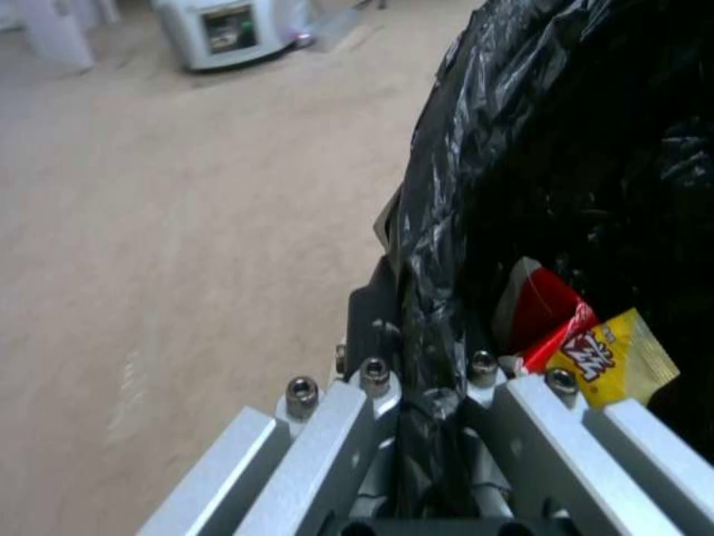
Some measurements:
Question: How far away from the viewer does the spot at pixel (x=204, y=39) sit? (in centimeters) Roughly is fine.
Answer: Estimated at 119 cm.

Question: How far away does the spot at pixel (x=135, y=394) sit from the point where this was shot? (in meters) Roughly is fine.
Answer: That's 0.55 m.

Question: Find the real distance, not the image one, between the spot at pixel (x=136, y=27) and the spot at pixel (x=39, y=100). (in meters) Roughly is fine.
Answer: Estimated: 0.60 m.

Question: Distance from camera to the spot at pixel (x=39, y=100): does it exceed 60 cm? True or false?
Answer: True

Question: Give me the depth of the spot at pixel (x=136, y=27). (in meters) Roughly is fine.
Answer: 1.73 m from the camera.

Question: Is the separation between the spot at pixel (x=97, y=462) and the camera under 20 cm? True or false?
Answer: False

